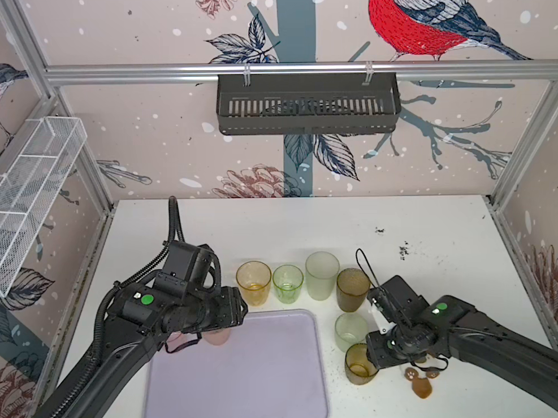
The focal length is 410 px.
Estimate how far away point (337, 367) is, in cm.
90.4
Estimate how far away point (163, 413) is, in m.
0.84
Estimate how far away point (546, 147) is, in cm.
107.5
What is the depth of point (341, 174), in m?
1.21
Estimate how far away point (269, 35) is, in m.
0.92
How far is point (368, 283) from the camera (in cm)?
93.3
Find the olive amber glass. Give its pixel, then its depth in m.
(359, 369), 0.898 m
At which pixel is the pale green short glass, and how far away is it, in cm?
(350, 328), 93.6 cm
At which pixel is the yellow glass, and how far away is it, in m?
(252, 275), 0.980 m
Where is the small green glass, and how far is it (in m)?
(288, 278), 0.997 m
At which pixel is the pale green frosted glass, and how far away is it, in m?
(322, 267), 0.949 m
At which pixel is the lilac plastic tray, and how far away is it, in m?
(270, 374), 0.891 m
